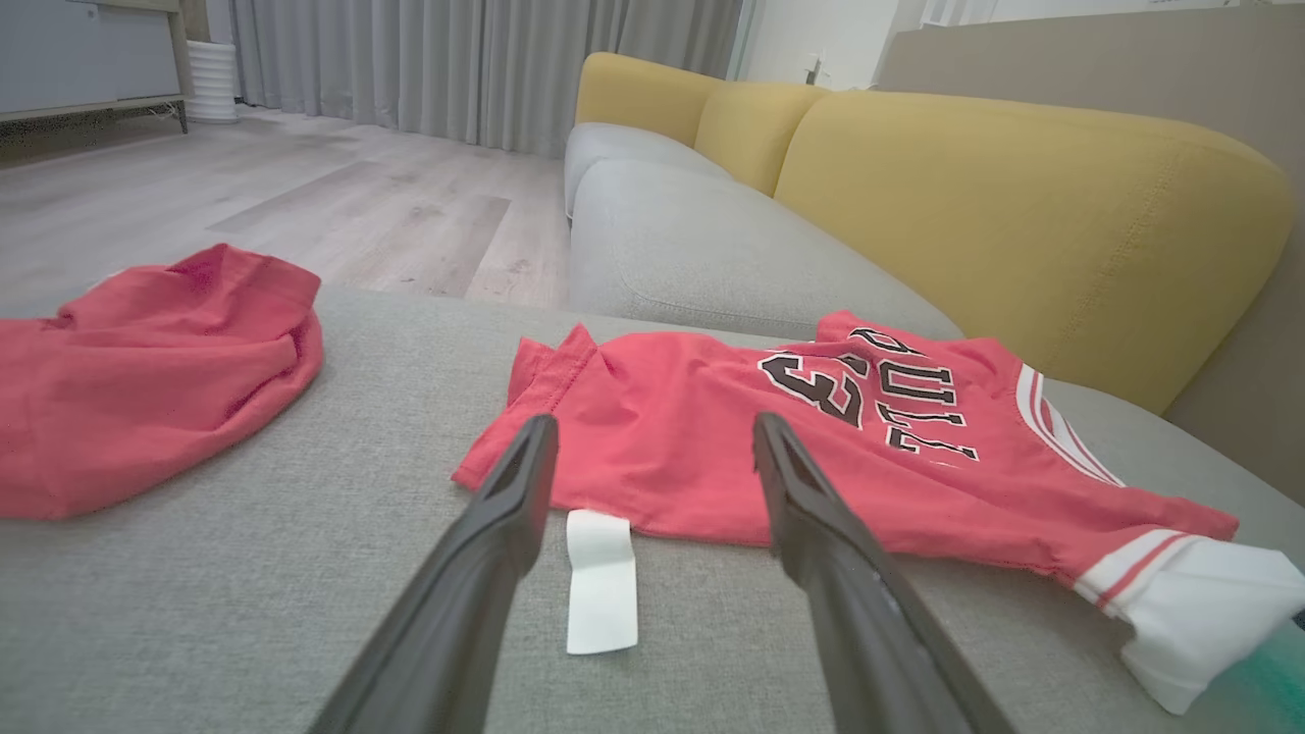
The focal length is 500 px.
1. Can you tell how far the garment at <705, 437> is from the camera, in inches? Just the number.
10.0
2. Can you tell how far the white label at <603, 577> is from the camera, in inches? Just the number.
7.5
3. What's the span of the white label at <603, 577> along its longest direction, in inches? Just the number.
2.2
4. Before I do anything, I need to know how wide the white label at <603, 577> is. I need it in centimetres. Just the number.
2.5
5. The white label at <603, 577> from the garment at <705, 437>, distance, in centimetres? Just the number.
9.1
